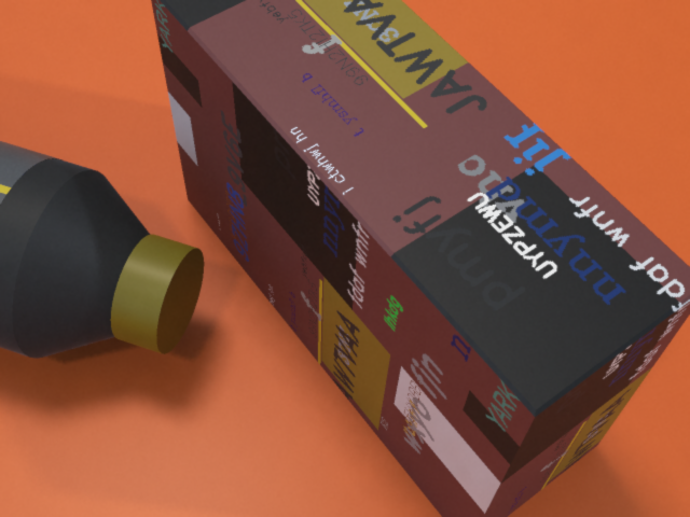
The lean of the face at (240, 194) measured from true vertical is 0 deg.
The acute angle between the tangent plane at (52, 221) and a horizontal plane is 33 deg.
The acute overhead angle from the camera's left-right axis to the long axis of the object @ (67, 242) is 19 deg.
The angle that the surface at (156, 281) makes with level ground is 15 deg.
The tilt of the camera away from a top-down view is 32 deg.
